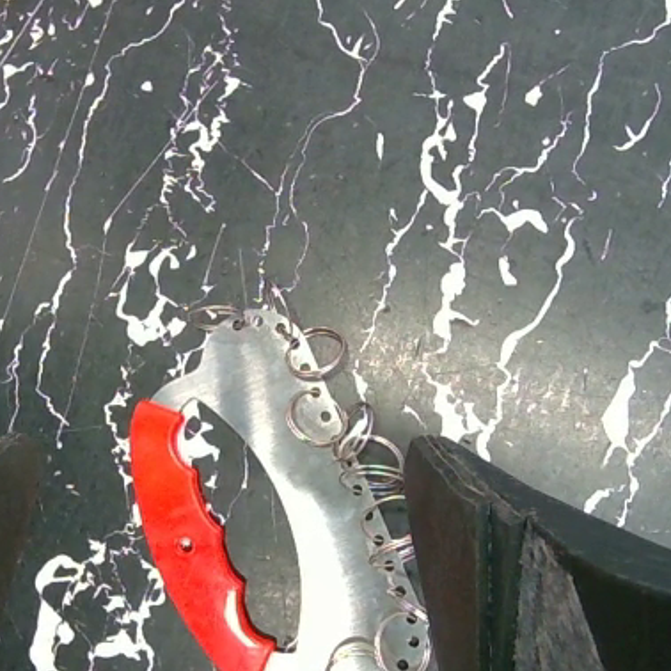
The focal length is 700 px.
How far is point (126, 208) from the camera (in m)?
0.291
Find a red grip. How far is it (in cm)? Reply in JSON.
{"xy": [181, 531], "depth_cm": 27.3}
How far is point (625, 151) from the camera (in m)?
0.253
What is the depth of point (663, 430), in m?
0.244
